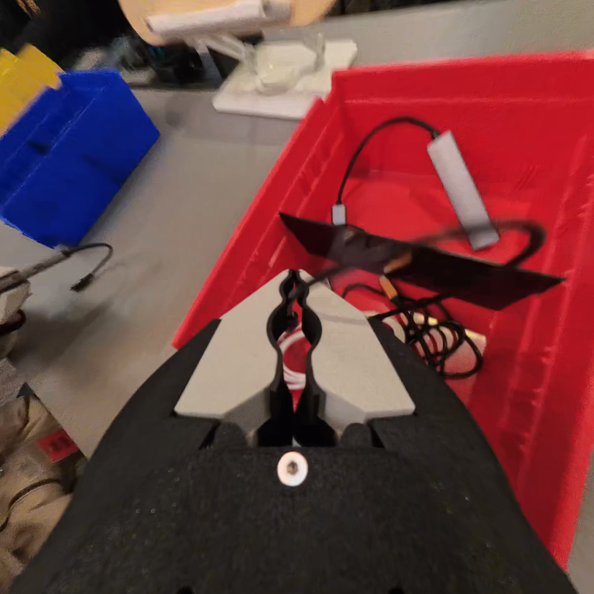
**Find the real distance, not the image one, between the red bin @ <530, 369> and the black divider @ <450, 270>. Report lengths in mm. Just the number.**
76

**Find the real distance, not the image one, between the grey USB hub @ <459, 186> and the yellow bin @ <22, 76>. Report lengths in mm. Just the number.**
1135

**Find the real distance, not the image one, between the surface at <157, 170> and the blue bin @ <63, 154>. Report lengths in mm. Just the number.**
123

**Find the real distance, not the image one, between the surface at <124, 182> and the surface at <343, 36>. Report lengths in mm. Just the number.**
457

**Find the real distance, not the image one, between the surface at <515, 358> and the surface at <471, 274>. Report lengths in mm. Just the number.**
59

